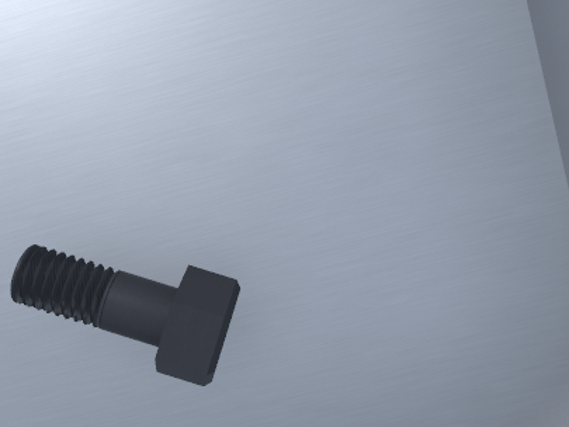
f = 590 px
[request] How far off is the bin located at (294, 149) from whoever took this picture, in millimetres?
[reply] Around 159 mm.
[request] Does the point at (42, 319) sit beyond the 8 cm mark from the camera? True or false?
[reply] True.
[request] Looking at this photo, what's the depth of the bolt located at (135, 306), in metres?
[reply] Around 0.140 m.
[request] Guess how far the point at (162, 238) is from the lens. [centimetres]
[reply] Around 15.9 cm.
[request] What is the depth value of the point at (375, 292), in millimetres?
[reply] Around 161 mm.
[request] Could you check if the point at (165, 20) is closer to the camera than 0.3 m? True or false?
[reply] True.
